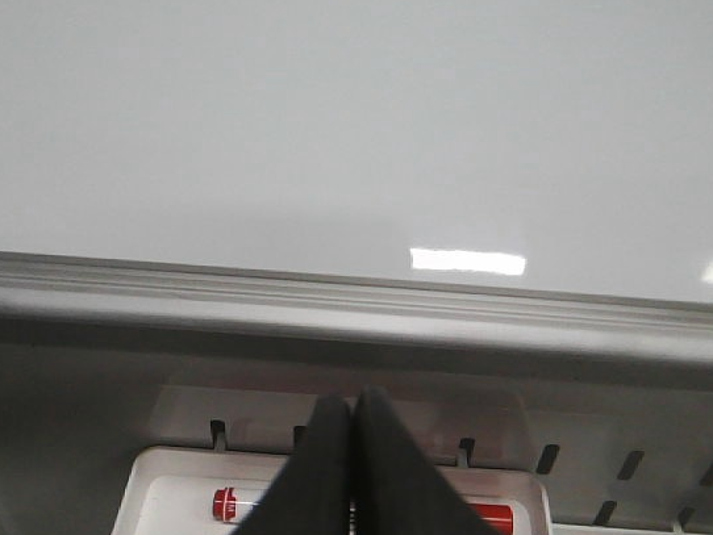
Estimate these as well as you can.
Say the depth of the white tray at (x=167, y=517). [cm]
Answer: 30.6 centimeters.
Distance of point (x=172, y=468) from the lens in cm?
Answer: 31.9 centimeters.
How far is the rail at (x=350, y=299) from me, looking through this camera in cm?
Answer: 20.6 centimeters.
Roughly how far is the white tray at (x=167, y=517) from the rail at (x=350, y=299) in the actual scene in cm?
Answer: 17.1 centimeters.
Report the point-to-point distance between point (x=17, y=387) and point (x=48, y=75). [cm]
Answer: 15.2 centimeters.
Camera-to-point (x=355, y=426) range in cm?
Answer: 9.8 centimeters.
